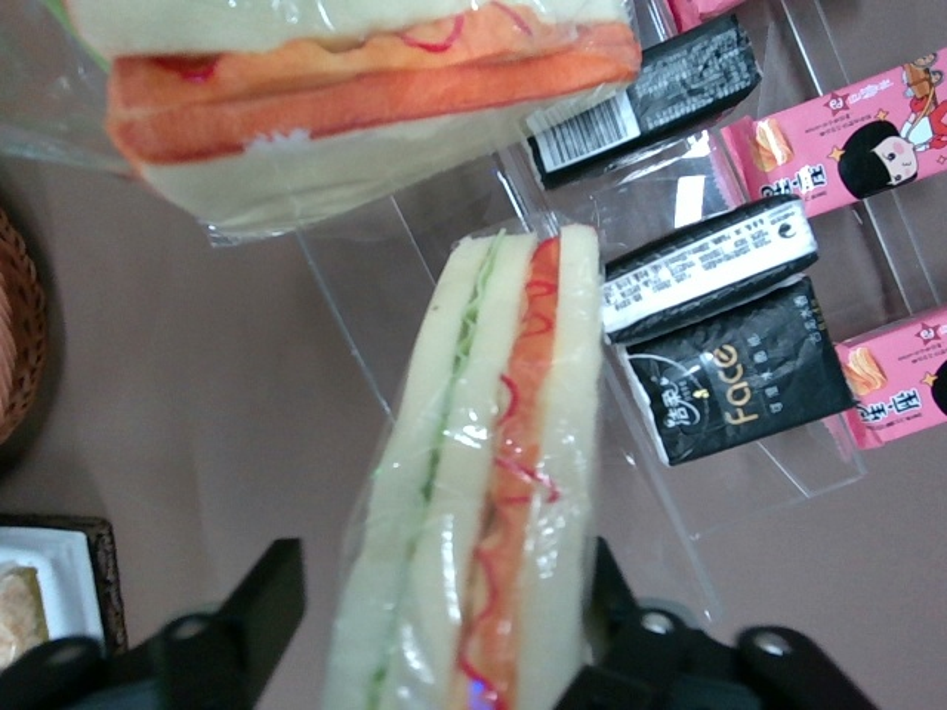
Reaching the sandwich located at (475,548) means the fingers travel 0.4 inches right, 0.7 inches up and 1.3 inches back.
